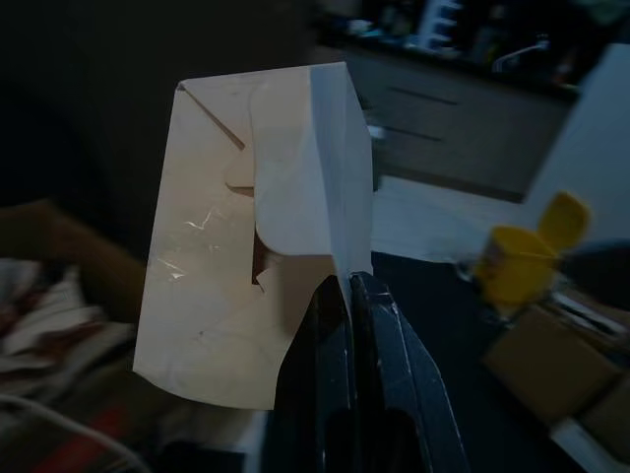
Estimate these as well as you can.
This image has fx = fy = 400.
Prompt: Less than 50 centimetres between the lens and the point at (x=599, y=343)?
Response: No

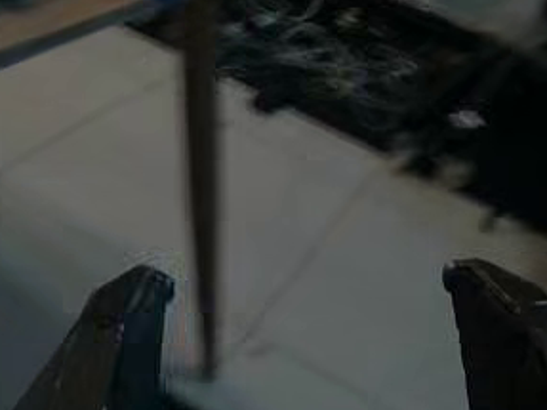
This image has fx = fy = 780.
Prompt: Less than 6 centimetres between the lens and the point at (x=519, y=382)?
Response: No

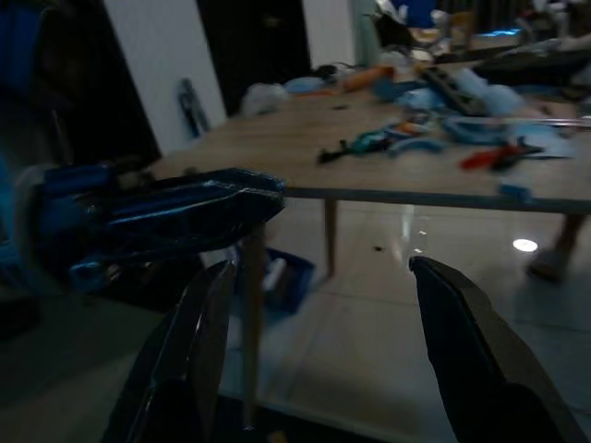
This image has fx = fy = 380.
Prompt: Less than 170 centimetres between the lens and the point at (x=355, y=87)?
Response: Yes

